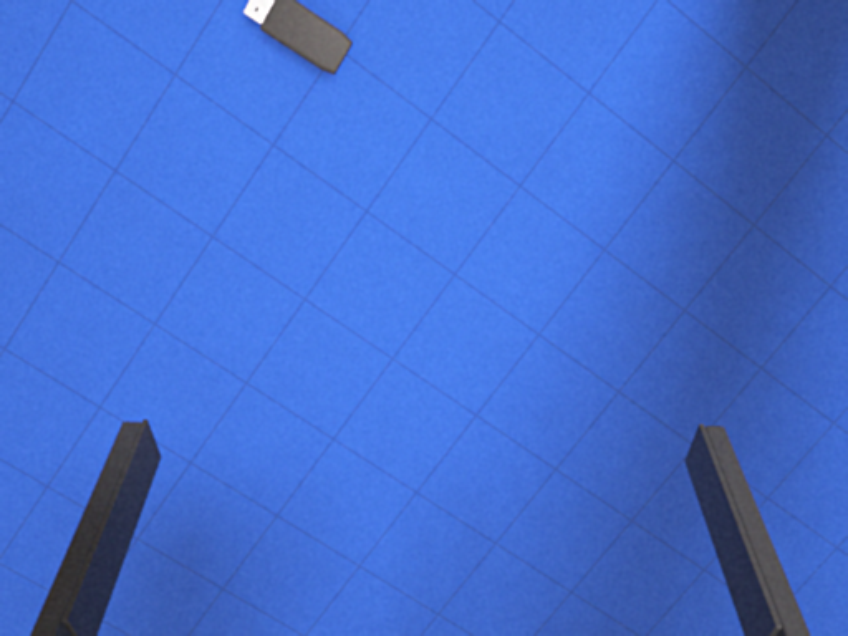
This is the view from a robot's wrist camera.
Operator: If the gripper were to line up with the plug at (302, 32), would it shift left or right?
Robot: Left, as far as I can tell.
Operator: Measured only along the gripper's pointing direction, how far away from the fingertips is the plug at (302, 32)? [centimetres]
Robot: 22.5 cm or so.
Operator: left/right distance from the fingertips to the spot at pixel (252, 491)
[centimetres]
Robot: 8.9 cm left or so.
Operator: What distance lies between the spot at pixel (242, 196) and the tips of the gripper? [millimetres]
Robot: Around 226 mm to the spot at pixel (242, 196).
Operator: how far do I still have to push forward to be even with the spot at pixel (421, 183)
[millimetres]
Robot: Around 205 mm forward.
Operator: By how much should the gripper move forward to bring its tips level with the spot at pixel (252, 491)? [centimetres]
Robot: 13.0 cm in the pointing direction.
